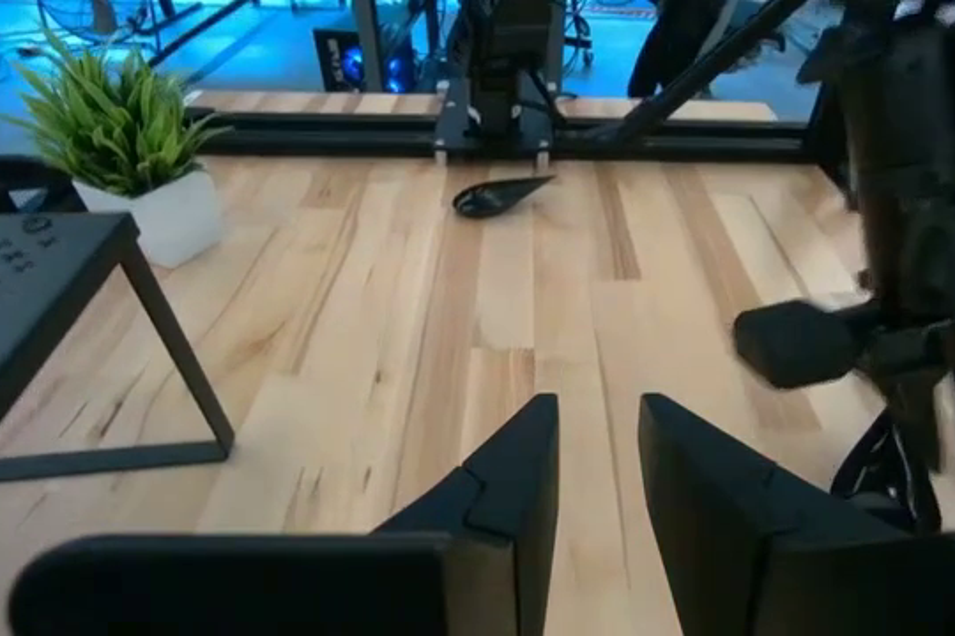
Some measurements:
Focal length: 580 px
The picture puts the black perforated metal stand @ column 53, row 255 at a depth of 20.7 cm.
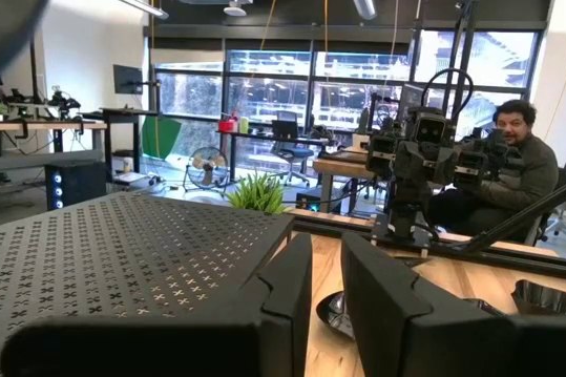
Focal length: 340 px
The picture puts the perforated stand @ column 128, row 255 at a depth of 26.1 cm.
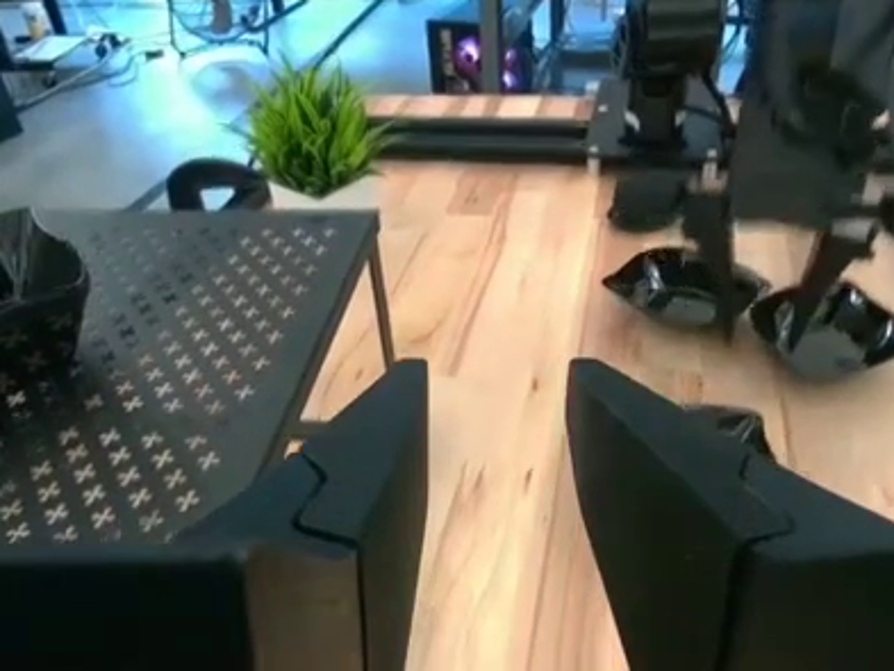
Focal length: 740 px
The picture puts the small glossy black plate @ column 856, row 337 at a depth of 44.7 cm.
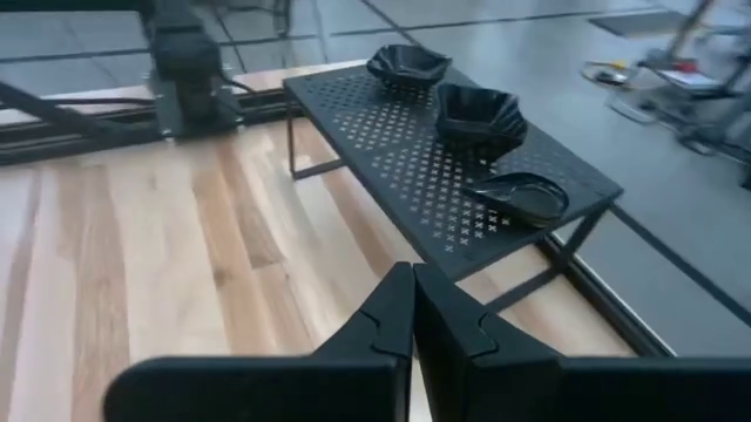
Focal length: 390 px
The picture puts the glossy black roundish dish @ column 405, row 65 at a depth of 48.2 cm.
